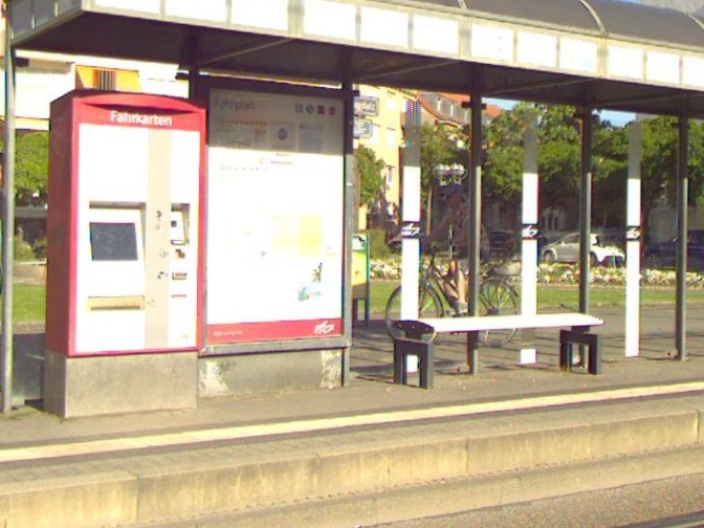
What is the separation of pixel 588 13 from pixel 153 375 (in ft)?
12.9

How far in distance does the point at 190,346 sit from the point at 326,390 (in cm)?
104

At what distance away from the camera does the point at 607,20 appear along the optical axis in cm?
756

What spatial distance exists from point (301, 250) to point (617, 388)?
7.99 ft

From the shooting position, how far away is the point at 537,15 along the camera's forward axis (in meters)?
7.17

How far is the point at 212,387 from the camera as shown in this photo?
7298 millimetres

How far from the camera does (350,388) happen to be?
7473mm

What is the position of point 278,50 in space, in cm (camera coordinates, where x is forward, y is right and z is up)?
(753, -56, 151)

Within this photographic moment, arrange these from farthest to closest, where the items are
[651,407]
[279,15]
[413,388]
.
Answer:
1. [413,388]
2. [651,407]
3. [279,15]

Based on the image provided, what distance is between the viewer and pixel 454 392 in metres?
7.30

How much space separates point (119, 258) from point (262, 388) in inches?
63.5

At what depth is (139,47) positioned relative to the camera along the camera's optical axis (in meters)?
6.88

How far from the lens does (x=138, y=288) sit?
637 centimetres

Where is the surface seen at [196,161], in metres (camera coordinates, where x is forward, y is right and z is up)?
(6.86, -1.06, 0.66)

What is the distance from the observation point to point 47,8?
5545 millimetres

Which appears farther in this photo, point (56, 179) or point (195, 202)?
point (195, 202)

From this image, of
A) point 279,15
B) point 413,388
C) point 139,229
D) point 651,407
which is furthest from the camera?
point 413,388

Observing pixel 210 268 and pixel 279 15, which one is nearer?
pixel 279 15

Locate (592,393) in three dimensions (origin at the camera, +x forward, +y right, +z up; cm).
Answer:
(716, 160, -84)

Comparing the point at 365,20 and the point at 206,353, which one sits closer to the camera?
the point at 365,20

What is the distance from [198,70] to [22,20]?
55.6 inches

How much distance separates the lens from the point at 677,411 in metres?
6.99

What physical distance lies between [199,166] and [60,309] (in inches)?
58.6
